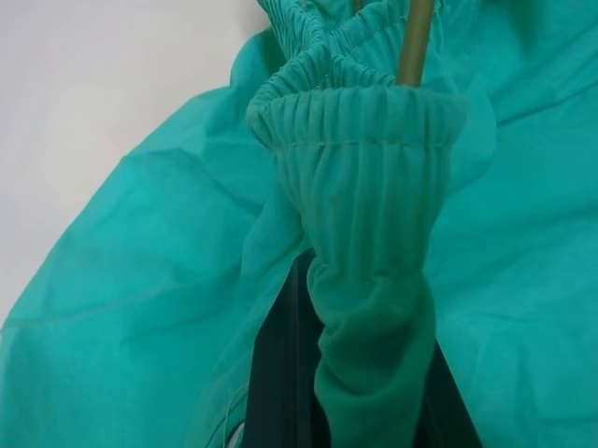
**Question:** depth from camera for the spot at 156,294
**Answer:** Looks like 12.2cm.

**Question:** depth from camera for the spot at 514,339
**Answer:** Looks like 11.4cm.

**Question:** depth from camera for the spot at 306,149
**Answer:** Looks like 6.1cm.

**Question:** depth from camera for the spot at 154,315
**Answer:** Looks like 12.2cm.

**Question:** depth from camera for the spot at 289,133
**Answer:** Looks like 6.3cm.

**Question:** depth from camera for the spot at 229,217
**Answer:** Looks like 12.5cm.

